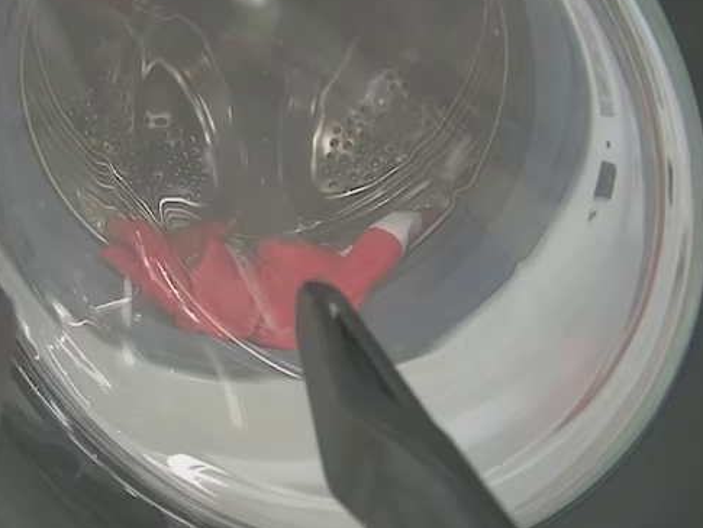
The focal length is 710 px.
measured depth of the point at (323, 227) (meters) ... 0.46
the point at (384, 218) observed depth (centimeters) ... 46
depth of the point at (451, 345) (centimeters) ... 45
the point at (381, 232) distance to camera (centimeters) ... 47
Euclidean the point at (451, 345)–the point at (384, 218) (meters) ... 0.09
